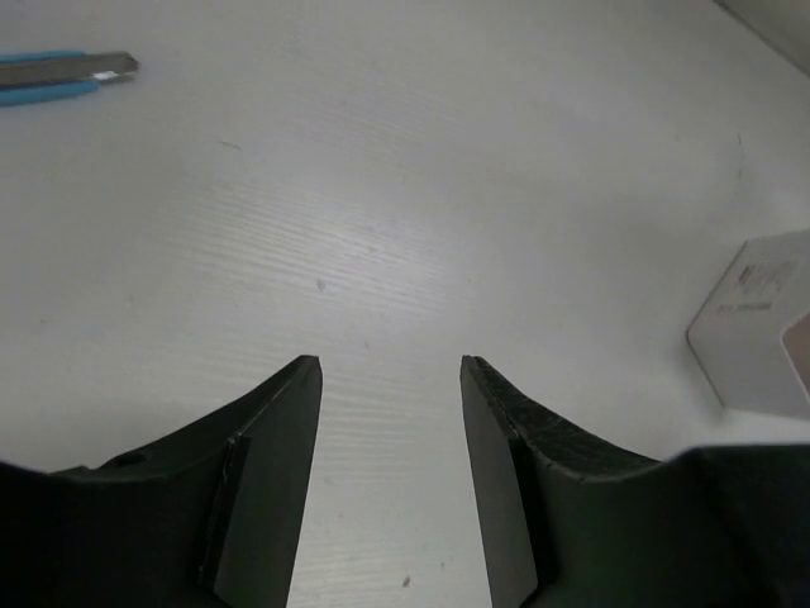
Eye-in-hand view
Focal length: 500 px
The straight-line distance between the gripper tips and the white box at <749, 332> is 33.7 cm.
